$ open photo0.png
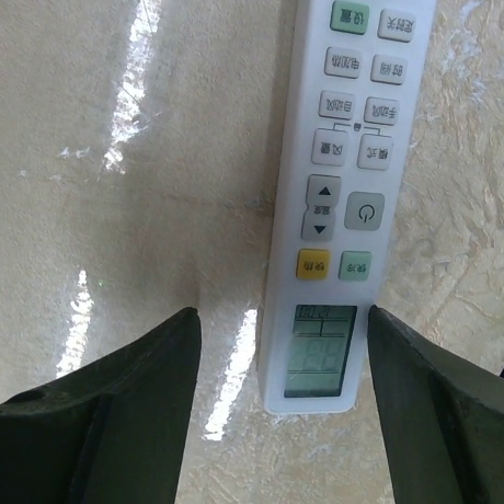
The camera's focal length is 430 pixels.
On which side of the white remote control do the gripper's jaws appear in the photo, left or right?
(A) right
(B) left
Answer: B
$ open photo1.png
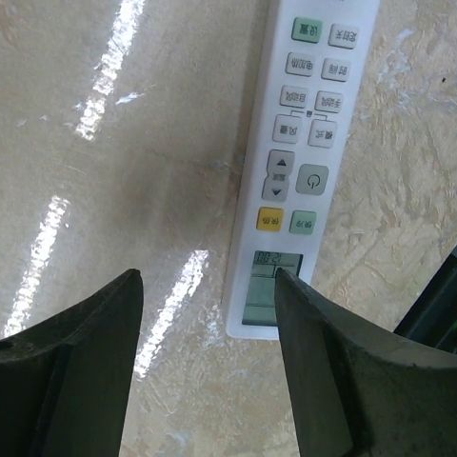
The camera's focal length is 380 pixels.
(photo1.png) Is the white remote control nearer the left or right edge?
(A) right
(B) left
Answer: A
